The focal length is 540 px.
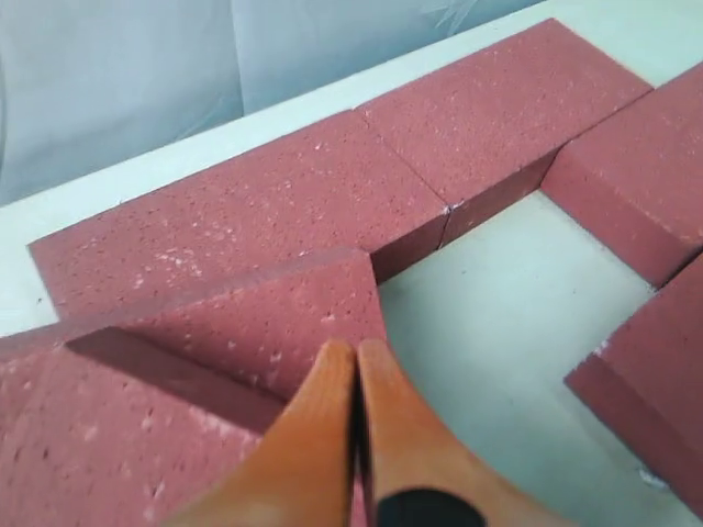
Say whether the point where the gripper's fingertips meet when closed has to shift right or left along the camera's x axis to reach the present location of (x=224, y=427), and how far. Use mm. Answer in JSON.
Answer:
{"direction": "left", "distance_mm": 44}

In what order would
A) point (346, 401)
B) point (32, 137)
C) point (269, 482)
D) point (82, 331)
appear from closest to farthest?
1. point (269, 482)
2. point (346, 401)
3. point (82, 331)
4. point (32, 137)

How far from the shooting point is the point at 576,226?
0.432 metres

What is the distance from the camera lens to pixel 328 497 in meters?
0.063

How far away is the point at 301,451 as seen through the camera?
7.5 cm

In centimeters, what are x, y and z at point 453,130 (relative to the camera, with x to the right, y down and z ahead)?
(7.8, -8.2, 40.8)

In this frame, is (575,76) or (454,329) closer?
(454,329)

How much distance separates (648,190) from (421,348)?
7.86 inches

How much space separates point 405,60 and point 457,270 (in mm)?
249

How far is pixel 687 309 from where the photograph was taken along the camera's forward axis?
1.067ft

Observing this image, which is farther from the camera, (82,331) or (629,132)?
(629,132)

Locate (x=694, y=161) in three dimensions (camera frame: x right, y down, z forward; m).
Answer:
(0.258, -0.058, 0.410)

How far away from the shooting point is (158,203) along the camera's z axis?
341 mm

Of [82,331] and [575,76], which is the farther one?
[575,76]

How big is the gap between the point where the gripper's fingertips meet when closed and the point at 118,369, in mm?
116

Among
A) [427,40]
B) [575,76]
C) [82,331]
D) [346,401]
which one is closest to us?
[346,401]

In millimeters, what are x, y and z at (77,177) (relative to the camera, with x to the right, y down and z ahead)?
(-226, -52, 452)

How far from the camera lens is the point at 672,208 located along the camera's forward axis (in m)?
0.379

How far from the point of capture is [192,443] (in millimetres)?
186

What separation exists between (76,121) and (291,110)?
6.85 inches

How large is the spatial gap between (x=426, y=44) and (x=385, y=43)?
63 mm

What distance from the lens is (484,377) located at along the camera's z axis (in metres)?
0.349

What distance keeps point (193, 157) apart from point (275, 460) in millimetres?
399

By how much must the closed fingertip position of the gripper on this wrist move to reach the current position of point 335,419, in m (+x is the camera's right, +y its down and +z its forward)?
(-0.004, -0.004, -0.036)

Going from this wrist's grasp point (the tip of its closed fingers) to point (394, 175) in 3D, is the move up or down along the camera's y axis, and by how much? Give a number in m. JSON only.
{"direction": "up", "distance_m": 0.076}

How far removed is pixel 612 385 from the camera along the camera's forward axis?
1.015 feet
